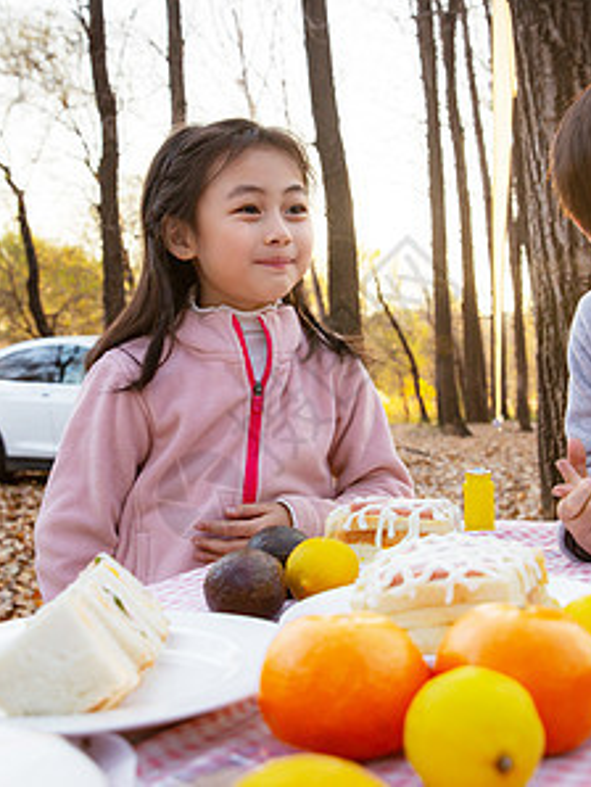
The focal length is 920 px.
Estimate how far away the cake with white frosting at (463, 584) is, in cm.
109.2
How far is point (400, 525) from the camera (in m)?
1.686
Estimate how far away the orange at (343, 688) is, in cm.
81.9
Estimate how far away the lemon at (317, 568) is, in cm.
150.1
